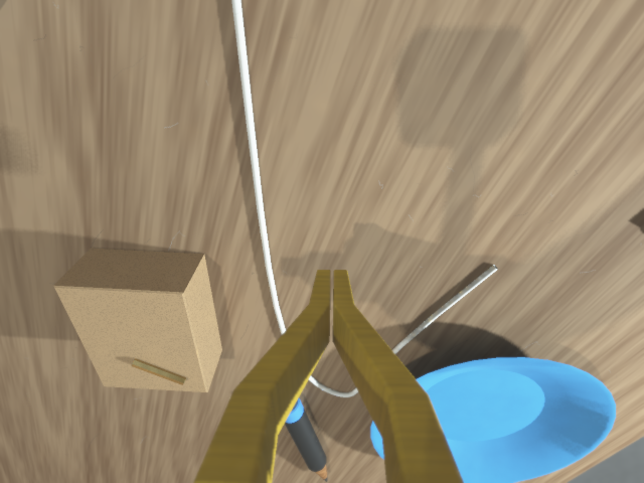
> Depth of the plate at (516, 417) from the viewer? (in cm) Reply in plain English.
About 28.9 cm.
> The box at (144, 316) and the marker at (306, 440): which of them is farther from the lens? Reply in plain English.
The marker is further.
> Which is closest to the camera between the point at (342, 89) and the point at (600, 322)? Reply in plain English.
Pretty sure it's the point at (342, 89).
